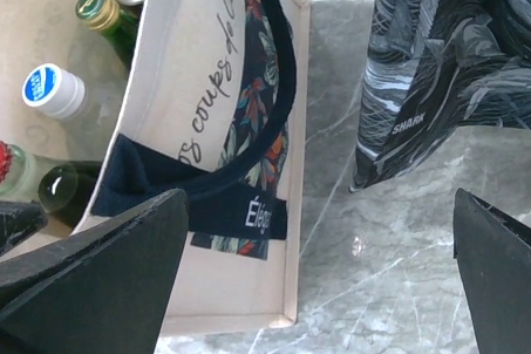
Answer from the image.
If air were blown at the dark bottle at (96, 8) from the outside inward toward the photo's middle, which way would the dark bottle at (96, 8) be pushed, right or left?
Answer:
right
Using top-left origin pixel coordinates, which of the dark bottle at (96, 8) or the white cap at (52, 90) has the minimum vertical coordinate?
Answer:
the dark bottle
